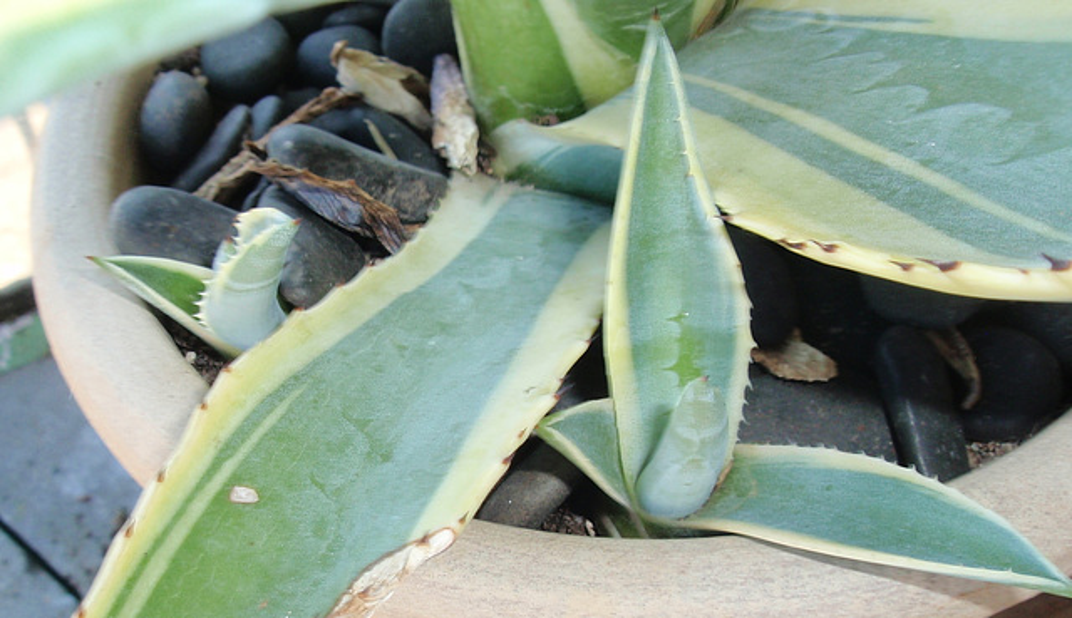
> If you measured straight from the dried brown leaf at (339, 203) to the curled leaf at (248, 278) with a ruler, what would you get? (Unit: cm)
approx 8.6 centimetres
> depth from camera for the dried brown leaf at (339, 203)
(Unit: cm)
Depth: 51.5 centimetres.
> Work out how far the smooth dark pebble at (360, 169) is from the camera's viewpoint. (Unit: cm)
53.3 centimetres, roughly.
